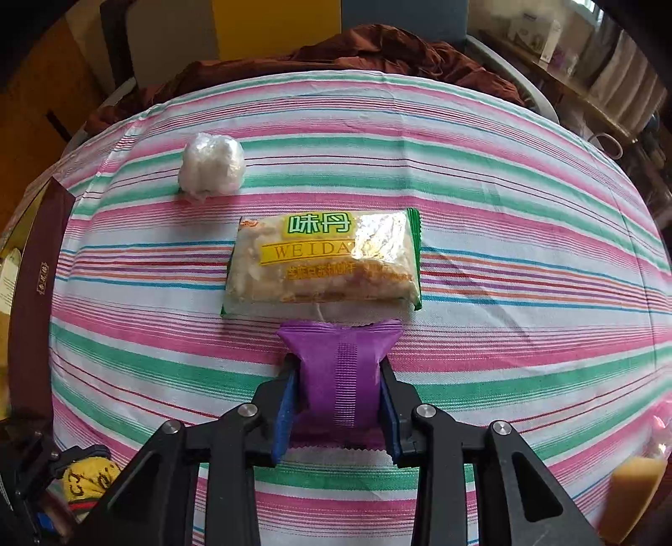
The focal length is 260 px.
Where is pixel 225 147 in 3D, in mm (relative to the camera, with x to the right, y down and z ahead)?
(-67, -90, 130)

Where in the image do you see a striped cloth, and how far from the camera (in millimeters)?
[525,201], 160 millimeters

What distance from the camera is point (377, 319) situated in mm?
132

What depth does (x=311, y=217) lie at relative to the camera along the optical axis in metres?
0.130

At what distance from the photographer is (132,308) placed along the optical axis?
0.441 ft

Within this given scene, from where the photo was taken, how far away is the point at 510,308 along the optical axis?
0.432ft

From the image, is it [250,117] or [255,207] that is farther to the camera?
[250,117]

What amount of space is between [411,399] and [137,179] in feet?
0.920

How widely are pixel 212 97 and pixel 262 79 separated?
66 millimetres

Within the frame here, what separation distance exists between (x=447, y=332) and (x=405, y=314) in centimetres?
2.6

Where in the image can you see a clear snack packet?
[323,261]

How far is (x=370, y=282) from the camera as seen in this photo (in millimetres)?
121

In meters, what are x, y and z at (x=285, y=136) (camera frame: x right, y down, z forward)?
(-0.041, -0.132, 0.184)

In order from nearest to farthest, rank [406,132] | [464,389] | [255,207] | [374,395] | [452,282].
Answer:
[374,395]
[464,389]
[452,282]
[255,207]
[406,132]

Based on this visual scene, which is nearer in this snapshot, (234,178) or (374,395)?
(374,395)

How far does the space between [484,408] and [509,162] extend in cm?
20.9

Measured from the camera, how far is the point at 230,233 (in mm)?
152

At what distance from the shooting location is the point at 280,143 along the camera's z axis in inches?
7.10

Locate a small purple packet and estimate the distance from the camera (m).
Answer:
(340, 365), 0.098 m

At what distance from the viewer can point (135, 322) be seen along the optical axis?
0.429ft
